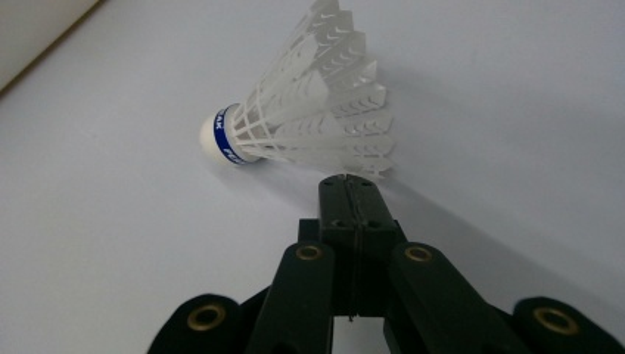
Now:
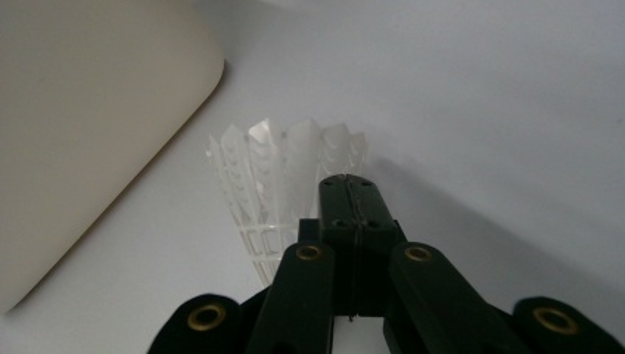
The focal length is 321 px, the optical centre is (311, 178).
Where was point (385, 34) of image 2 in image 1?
out of view
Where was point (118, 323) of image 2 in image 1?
[35, 142]
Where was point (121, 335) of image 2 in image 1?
[38, 147]
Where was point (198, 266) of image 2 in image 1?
[102, 89]
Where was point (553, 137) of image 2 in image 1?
out of view
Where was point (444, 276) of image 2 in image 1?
on the gripper
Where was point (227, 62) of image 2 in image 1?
out of view
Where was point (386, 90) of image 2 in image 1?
out of view
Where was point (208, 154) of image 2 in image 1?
[111, 21]
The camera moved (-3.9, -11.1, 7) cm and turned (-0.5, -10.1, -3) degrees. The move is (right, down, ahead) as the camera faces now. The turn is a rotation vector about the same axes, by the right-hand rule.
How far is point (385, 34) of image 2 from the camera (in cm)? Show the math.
In image 1: out of view, so can't triangulate
Estimated depth ≈ 16.9 cm
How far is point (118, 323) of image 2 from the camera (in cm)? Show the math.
In image 1: (35, 142)
Lens distortion: small
With the camera's turn undone = (35, 142) rotated by (0.5, 10.1, 3) degrees = (123, 132)
Parallax in y = 132 − 323 = -191 px
Pixels from centre = 132 − 178 = -46 px
Depth = (focal length × move down − pixels from centre × move ahead) ÷ parallax = (321 × (-11.1) − (-46) × 7) ÷ (-191) = (-3563.1 − (-322)) ÷ (-191) = -3241.1 ÷ (-191) = 17.0 cm
